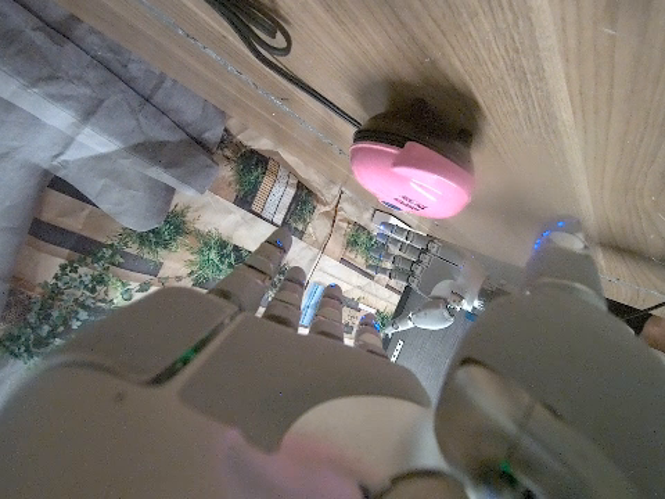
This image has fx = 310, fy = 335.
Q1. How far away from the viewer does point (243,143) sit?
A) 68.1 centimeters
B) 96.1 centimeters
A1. A) 68.1 centimeters

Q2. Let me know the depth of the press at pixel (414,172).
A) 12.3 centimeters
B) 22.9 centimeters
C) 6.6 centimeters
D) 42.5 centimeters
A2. B) 22.9 centimeters

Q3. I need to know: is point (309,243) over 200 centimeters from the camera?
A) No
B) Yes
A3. A) No

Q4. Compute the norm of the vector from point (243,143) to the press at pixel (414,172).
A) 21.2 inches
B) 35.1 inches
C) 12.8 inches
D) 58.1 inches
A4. A) 21.2 inches

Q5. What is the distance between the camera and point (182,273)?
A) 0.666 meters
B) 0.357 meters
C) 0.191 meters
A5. A) 0.666 meters

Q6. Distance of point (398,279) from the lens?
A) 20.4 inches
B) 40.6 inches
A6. A) 20.4 inches

